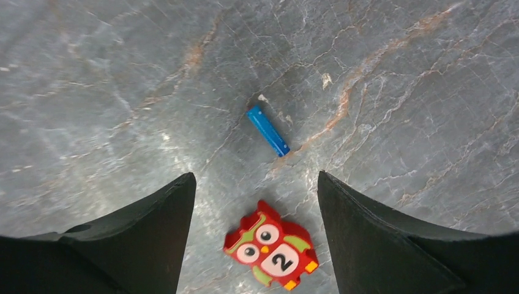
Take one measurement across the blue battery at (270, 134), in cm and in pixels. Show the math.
Actual size ≈ 4.2 cm
Endpoints: (250, 108), (285, 154)
Apparent size = sqrt((285 - 250)^2 + (154 - 108)^2) = 58 px
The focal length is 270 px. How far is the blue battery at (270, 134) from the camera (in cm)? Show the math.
Depth = focal length * actual size / apparent size = 270 * 4.2 / 58 = 19.6 cm
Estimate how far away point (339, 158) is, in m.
0.208
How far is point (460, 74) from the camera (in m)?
0.191
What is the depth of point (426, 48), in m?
0.186
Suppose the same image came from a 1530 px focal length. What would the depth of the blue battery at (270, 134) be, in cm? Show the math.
Depth = focal length * actual size / apparent size = 1530 * 4.2 / 58 = 110.8 cm
